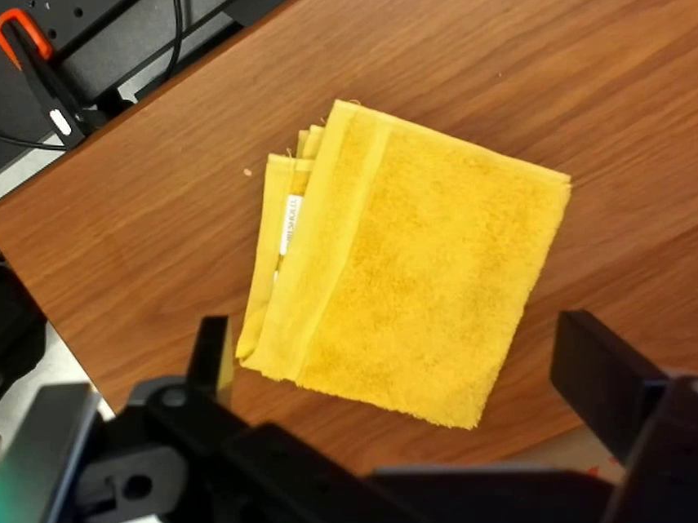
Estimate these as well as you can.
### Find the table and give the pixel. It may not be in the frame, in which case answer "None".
(137, 242)

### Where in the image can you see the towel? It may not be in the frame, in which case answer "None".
(415, 259)

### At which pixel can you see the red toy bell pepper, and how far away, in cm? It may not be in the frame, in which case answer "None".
None

